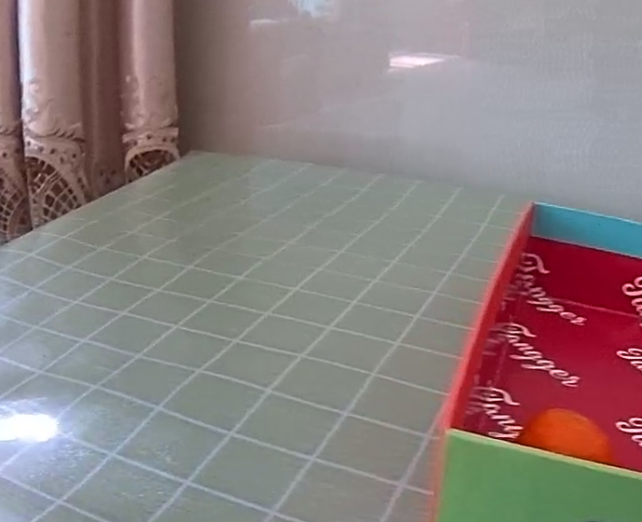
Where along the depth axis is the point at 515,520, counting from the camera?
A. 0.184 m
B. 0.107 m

A.

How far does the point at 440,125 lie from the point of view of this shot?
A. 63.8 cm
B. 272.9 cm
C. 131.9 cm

A.

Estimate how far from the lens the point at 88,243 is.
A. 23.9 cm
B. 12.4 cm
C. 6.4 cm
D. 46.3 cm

D.

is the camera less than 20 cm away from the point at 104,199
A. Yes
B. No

B.

